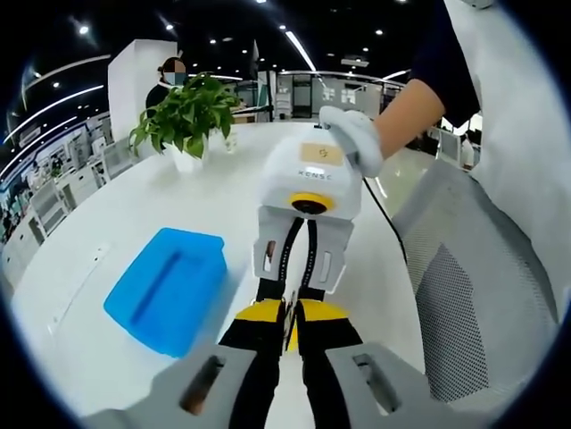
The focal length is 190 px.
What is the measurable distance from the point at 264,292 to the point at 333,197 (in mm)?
99

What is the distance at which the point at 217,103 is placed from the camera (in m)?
0.474

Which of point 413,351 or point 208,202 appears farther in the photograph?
point 208,202

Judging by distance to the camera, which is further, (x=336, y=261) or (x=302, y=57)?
(x=302, y=57)

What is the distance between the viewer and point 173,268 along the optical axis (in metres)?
0.247

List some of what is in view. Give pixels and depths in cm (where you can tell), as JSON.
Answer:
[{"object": "potted plant", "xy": [187, 112], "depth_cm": 40.9}, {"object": "grey mesh chair", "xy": [481, 295]}, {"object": "container", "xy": [164, 286], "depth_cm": 21.7}]

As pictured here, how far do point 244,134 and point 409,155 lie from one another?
4.470m

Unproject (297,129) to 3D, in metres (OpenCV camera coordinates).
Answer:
(0.058, -0.599, 1.224)

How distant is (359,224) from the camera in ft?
1.114

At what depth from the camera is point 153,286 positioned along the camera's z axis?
0.696 feet

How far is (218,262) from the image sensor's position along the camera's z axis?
0.230 m

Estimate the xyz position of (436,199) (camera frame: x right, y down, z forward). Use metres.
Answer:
(0.266, -0.027, 0.263)

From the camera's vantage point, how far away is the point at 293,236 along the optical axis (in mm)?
164

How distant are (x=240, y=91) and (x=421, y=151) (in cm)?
560.1

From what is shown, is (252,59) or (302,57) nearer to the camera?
(252,59)

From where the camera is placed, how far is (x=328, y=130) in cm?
11.6

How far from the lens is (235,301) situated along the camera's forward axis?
21.3 cm

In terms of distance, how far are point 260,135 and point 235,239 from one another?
90.8 centimetres
